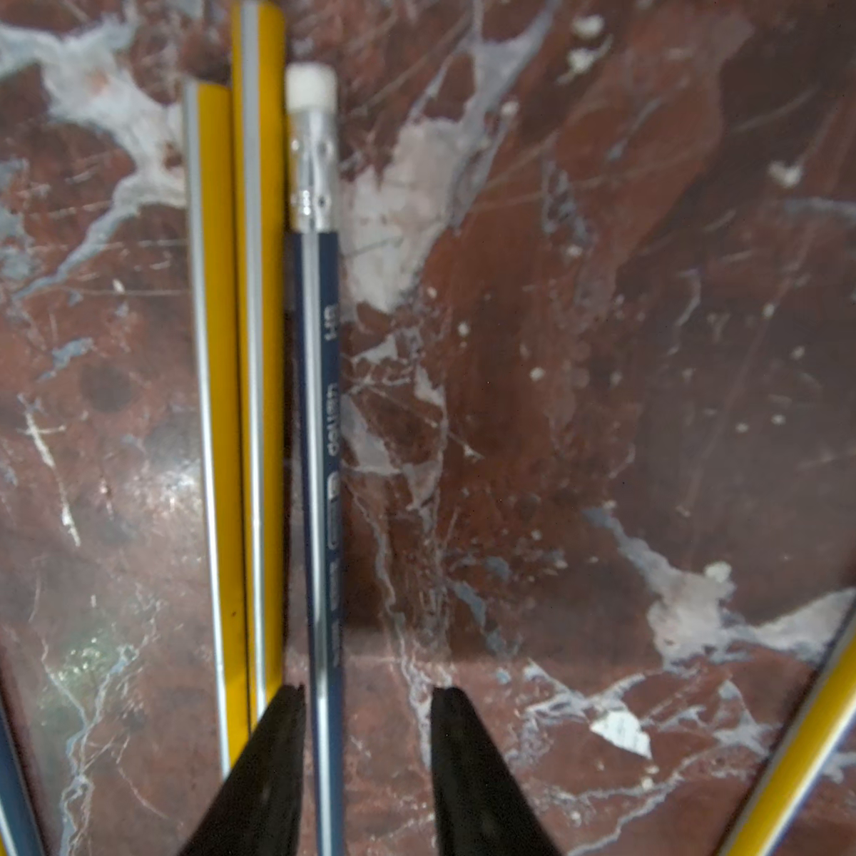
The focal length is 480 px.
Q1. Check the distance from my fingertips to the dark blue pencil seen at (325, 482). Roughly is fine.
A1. 4 cm

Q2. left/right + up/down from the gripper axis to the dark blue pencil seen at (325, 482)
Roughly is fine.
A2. 1 cm left, then 4 cm up

